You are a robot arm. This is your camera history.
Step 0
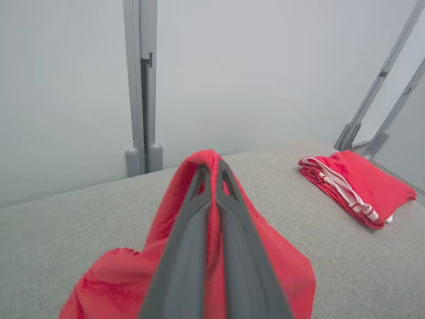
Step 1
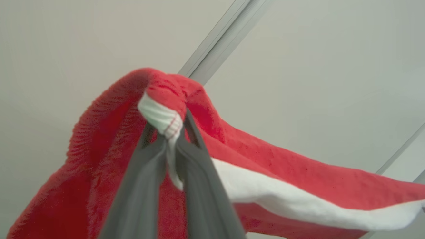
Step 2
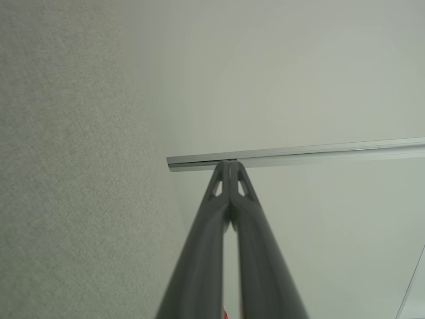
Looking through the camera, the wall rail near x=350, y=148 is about 69 centimeters away.
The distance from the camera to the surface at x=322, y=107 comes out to 64 centimeters.
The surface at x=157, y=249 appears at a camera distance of 35 centimeters.
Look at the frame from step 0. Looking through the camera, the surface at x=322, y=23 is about 67 centimeters away.
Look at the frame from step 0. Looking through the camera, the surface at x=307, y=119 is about 94 centimeters away.
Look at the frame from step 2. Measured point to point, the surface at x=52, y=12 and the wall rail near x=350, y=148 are 79 centimeters apart.
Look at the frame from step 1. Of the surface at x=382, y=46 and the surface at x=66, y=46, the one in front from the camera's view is the surface at x=66, y=46.
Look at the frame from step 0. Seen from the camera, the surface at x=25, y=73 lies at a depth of 42 centimeters.
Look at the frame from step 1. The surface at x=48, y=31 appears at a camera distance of 31 centimeters.
